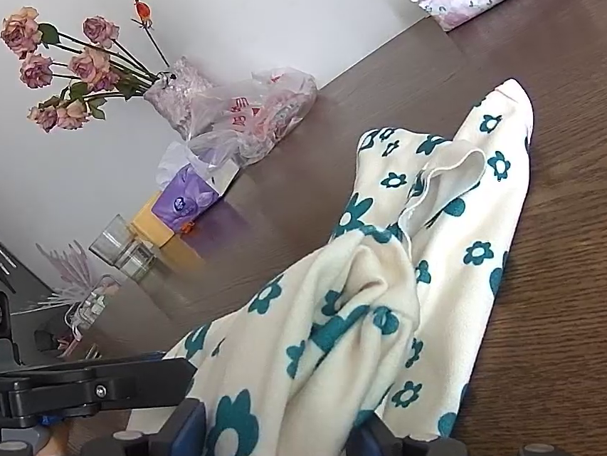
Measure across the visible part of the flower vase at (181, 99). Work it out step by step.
Real size ≈ 12.3 cm
Edge pixels: (164, 118), (204, 76)
Apparent size = √((204 - 164)² + (118 - 76)²) = 58 px
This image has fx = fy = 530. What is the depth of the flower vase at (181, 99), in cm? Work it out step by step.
Distance from the camera = focal length · real size / apparent size = 530 · 12.3 / 58 = 112.4 cm
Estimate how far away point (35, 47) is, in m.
0.885
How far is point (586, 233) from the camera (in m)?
0.182
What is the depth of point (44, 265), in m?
2.843
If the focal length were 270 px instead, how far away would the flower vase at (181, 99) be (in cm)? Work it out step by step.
Distance from the camera = focal length · real size / apparent size = 270 · 12.3 / 58 = 57.3 cm
